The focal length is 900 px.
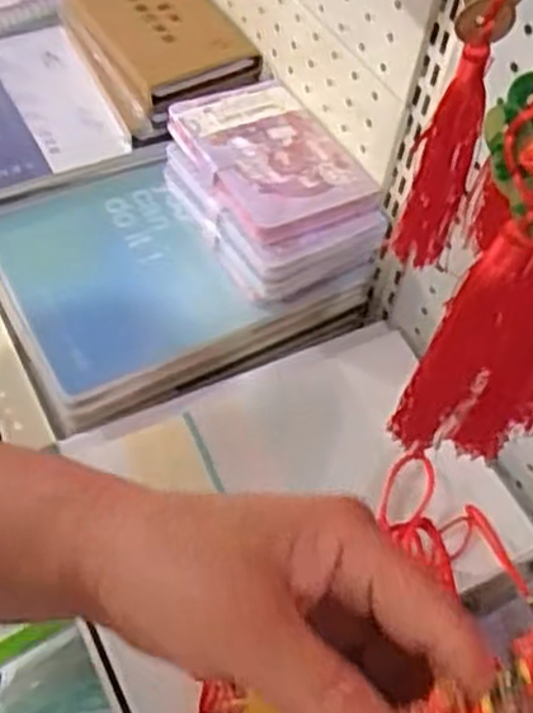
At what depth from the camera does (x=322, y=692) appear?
0.26 meters

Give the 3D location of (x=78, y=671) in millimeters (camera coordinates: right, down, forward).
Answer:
(-151, 245, 755)

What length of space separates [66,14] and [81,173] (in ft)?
0.50

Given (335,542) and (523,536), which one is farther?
(523,536)

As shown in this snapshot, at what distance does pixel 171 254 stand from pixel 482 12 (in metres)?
0.40

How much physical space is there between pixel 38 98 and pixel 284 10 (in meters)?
0.22

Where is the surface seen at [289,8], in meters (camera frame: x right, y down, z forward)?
(0.018, -0.261, 0.645)

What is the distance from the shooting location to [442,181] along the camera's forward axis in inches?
15.15

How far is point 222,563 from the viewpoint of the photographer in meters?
0.28

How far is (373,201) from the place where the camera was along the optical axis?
0.63 meters

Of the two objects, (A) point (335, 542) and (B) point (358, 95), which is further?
(B) point (358, 95)

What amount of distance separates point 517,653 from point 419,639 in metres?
0.29

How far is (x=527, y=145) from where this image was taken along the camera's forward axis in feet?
0.88

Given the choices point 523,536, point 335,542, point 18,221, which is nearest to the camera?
point 335,542

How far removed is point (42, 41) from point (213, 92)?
185 mm

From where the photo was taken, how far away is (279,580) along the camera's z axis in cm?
27.6

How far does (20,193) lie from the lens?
0.68 m

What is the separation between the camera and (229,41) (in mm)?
697

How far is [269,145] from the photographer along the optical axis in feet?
2.07

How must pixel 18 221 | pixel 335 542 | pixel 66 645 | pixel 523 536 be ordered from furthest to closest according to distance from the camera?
pixel 66 645 > pixel 18 221 > pixel 523 536 > pixel 335 542

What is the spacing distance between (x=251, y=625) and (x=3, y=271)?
1.474 feet

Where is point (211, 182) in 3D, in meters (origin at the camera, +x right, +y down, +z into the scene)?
(-0.039, -0.124, 0.625)

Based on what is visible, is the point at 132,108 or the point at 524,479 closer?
the point at 524,479
